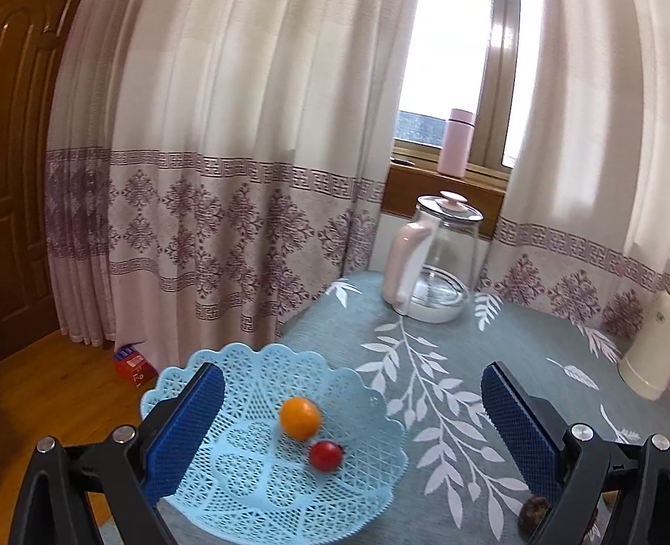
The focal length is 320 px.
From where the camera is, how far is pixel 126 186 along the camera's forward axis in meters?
0.929

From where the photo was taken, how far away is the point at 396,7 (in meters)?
0.542

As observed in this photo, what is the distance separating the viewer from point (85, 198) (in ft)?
3.221

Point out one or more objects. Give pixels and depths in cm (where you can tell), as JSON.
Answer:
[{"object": "blue basket", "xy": [270, 483], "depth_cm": 22.5}, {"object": "window", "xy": [450, 23]}]

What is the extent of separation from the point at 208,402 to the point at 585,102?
0.814 metres

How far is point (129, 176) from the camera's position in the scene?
0.925 metres

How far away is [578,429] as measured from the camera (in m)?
0.059

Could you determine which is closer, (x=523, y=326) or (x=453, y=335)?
(x=453, y=335)

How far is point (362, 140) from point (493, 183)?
335 mm

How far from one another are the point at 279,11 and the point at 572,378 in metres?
0.982

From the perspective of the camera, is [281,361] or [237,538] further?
[281,361]

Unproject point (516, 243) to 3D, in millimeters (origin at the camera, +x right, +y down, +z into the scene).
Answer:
(379, -63, 596)

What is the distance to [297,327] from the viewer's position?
0.439m

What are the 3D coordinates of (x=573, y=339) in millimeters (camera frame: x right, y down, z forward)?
(475, 133, 504)

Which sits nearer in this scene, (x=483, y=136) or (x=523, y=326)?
(x=523, y=326)

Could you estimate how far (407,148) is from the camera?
2.674 ft

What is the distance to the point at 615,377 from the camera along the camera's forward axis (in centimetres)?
40.2

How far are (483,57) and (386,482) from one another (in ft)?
3.107
